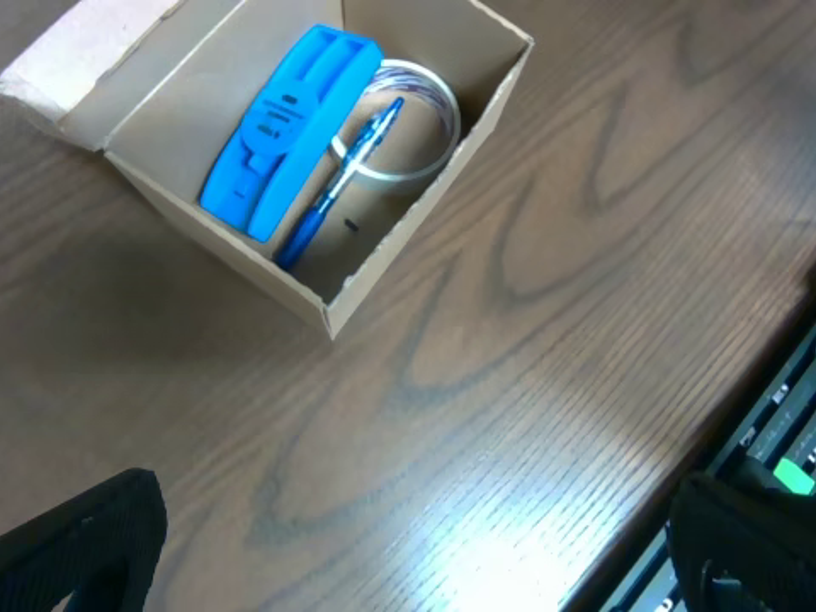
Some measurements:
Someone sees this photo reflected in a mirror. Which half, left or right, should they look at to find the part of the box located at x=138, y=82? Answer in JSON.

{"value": "right"}

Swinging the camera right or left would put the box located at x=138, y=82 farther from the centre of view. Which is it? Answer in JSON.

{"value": "right"}

